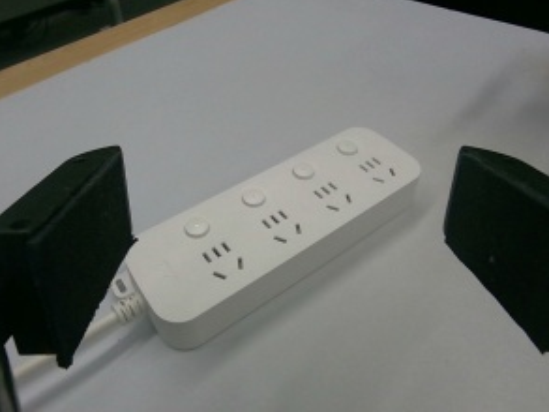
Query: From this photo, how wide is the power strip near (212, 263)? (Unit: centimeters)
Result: That'd be about 7.3 cm.
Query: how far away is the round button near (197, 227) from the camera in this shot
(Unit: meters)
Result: Depth: 0.248 m.
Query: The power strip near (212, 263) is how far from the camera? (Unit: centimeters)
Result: Roughly 23.2 cm from the viewpoint.
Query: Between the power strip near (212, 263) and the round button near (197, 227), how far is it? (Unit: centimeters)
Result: They're about 2.7 cm apart.
